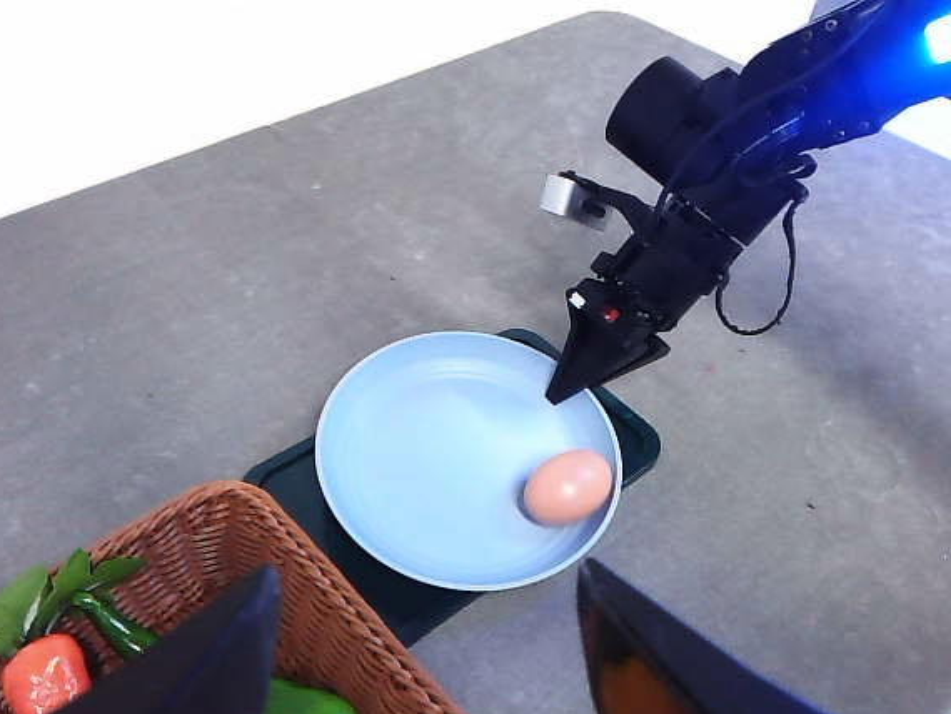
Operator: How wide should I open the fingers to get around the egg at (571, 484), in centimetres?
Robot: 6.3 centimetres
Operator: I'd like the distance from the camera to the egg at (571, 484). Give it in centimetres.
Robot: 49.2 centimetres
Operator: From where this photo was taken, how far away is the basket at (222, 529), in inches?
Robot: 17.7 inches
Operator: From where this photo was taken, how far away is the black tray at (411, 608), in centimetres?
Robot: 46.5 centimetres
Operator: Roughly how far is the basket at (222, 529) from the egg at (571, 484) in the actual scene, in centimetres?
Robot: 22.0 centimetres
